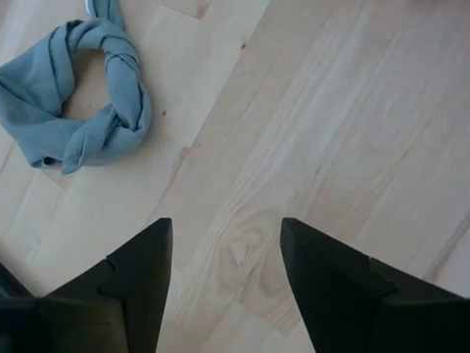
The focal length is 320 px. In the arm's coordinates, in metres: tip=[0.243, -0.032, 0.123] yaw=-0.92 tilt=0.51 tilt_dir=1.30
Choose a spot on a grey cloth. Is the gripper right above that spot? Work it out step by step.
Grey cloth: at (28, 84)
Spot straight below the gripper: (273, 213)
Offset right in the picture ≈ -0.220 m
Offset up in the picture ≈ 0.119 m
Picture right, in the arm's axes = (cos(yaw), sin(yaw)) = (cos(-0.92), sin(-0.92)) = (0.606, -0.796)
Picture up, in the arm's axes = (-sin(yaw), cos(yaw)) = (0.796, 0.606)
Move = offset right × picture right + offset up × picture up = -0.220 × (0.606, -0.796) + 0.119 × (0.796, 0.606) = (-0.039, 0.247) m
Target = tip + move = (0.243, -0.032) + (-0.039, 0.247) = (0.204, 0.215) m
Distance to move = √((-0.039)² + 0.247²) = 0.250 m
Lined up (within 0.02 m)? 0.250 ≥ 0.02, so no
